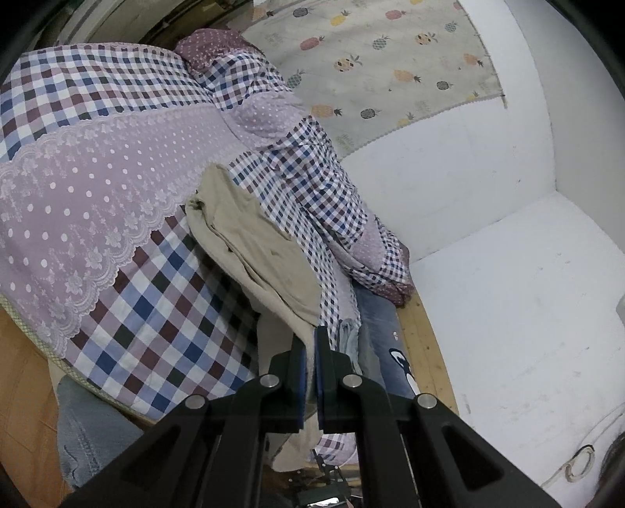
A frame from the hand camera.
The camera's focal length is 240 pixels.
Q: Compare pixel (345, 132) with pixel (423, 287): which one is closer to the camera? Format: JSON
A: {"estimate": "pixel (345, 132)"}
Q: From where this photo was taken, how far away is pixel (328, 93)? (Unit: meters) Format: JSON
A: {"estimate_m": 1.15}
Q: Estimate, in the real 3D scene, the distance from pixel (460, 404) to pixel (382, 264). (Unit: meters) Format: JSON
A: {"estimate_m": 0.95}
